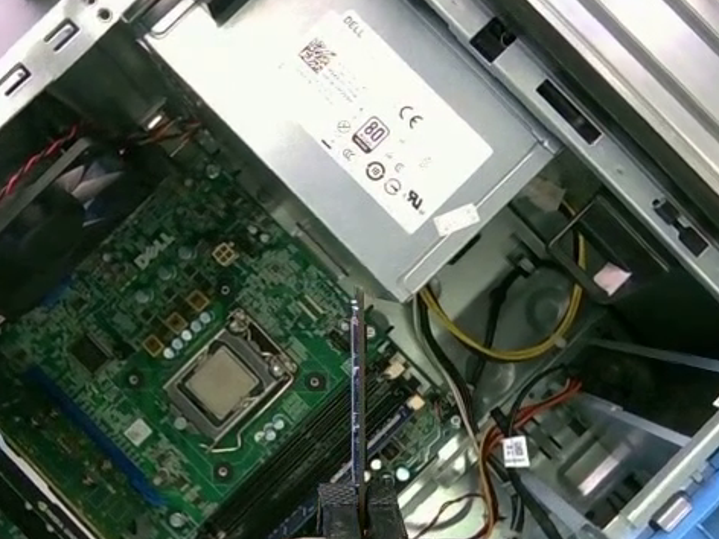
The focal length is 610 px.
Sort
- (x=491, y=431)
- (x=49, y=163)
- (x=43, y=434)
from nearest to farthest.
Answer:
(x=49, y=163) → (x=43, y=434) → (x=491, y=431)

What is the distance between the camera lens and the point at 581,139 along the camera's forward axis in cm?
21.1

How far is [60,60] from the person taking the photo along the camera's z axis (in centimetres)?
19.6

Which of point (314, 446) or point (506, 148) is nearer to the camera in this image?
point (506, 148)

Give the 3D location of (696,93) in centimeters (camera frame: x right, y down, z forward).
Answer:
(20.8, -10.9, 38.3)

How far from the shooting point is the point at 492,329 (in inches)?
14.37

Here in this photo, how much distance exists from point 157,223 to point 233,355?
9.0 cm

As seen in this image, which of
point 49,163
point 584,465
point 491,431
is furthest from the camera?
point 584,465

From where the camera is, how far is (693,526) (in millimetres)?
206

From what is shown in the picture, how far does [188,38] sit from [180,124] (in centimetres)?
10.7

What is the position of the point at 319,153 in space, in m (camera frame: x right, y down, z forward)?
(-0.014, -0.041, 0.215)

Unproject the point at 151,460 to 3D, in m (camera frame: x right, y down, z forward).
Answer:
(-0.121, 0.111, 0.344)

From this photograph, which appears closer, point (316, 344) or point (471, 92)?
point (471, 92)

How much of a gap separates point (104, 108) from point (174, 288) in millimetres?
127

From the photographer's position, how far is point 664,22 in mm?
379

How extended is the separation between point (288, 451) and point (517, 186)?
0.676ft

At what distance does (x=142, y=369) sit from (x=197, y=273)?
6.5cm

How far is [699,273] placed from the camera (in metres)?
0.214

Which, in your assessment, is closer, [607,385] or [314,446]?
[607,385]

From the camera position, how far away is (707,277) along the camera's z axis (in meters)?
0.213

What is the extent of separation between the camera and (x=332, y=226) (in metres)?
0.215

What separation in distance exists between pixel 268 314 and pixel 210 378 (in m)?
0.049

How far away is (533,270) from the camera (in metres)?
0.371
